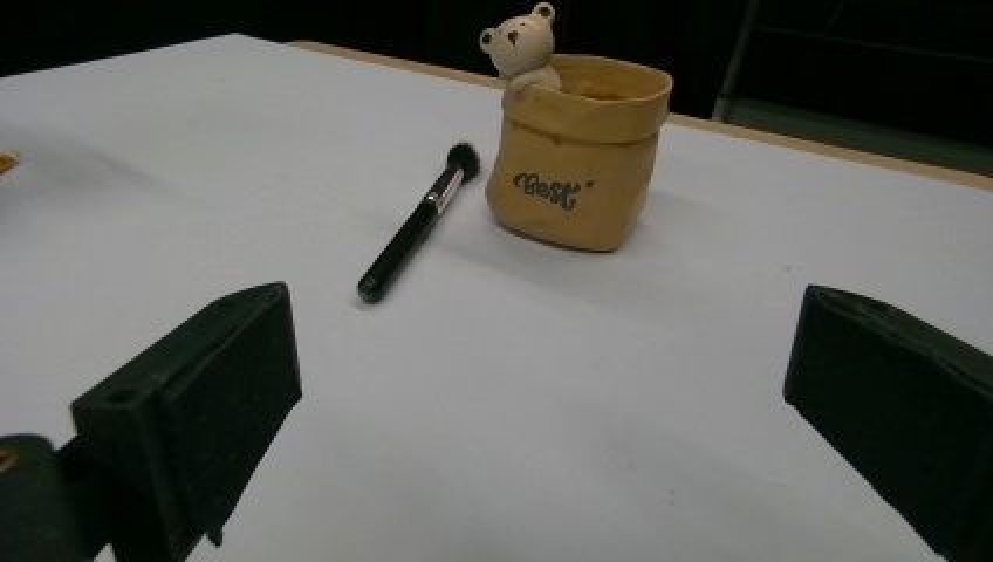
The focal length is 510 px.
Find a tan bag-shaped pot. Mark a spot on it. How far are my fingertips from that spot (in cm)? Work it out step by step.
Where the fingertips would meet: at (535, 310), depth ≈ 11.2 cm
Tan bag-shaped pot: at (567, 188), depth ≈ 23.5 cm
Forward = object depth - fingertip depth = 23.5 - 11.2 = 12.3 cm
Right of the fingertips ≈ 2.5 cm
Down from the fingertips ≈ -4.9 cm
Straight-line distance = √(forward² + right² + down²) = √(12.3² + 2.5² + (-4.9)²) = 13.5 cm
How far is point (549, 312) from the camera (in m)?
0.220
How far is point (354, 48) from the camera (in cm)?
155.2
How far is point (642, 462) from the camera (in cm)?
16.1
